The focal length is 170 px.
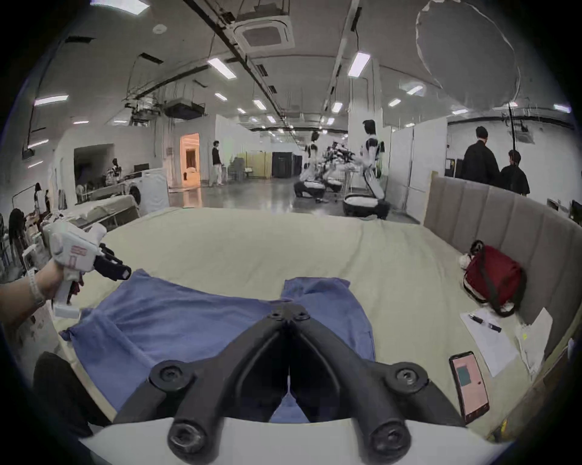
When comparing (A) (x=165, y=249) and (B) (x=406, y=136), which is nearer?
(A) (x=165, y=249)

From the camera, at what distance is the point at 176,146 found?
19.887 ft

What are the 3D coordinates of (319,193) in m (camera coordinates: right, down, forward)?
(0.631, -0.862, 3.705)

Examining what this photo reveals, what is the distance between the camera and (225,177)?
660.6 cm

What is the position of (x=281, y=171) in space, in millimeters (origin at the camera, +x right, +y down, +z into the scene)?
(-460, -2844, 7632)

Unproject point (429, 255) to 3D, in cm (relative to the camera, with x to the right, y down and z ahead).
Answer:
(57.7, 9.3, 56.4)

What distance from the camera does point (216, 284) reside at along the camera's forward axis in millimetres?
407

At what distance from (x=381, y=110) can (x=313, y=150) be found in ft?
5.692

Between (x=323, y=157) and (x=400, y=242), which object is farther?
(x=323, y=157)

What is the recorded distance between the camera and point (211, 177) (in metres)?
6.516

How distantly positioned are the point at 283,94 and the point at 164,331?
930.5 centimetres

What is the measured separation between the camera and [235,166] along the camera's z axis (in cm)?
630.5

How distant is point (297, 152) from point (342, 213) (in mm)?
5640

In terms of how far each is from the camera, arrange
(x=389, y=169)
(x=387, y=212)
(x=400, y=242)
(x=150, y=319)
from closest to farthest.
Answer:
(x=150, y=319)
(x=400, y=242)
(x=387, y=212)
(x=389, y=169)

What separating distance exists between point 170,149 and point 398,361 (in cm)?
897.2

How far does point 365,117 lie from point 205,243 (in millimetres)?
6205

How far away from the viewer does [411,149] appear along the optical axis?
2.456 meters

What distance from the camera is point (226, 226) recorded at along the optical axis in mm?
805

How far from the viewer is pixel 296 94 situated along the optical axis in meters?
6.493

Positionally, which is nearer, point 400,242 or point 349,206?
point 400,242

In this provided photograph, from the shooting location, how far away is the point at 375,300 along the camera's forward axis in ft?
1.204

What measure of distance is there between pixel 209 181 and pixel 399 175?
679.7cm

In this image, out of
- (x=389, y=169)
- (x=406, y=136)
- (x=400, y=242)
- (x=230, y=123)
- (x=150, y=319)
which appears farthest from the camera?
(x=230, y=123)
